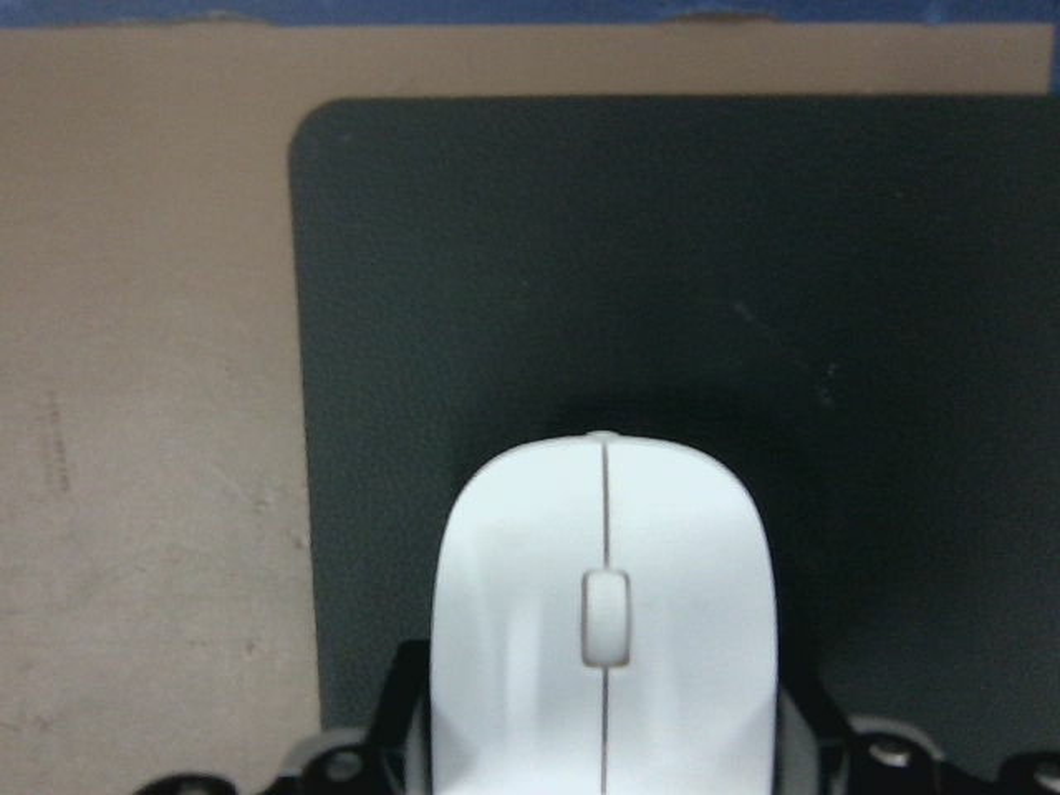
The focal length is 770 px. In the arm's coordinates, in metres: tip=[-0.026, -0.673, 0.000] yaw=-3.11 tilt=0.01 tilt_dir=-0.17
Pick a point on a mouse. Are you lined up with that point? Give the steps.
Mouse: at (605, 613)
Where the gripper would land: (590, 674)
Error right in the picture ≈ 0.001 m
Error up in the picture ≈ 0.025 m
Picture right, in the arm's axes = (cos(yaw), sin(yaw)) = (cos(-3.11), sin(-3.11)) = (-1.000, -0.032)
Picture up, in the arm's axes = (-sin(yaw), cos(yaw)) = (0.032, -1.000)
Move = error right × picture right + error up × picture up = 0.001 × (-1.000, -0.032) + 0.025 × (0.032, -1.000) = (0.000, -0.025) m
Goal = tip + move = (-0.026, -0.673) + (0.000, -0.025) = (-0.026, -0.698) m
Length of the move = √(0.000² + (-0.025)²) = 0.025 m
Lined up (within 0.02 m)? 0.025 ≥ 0.02, so no
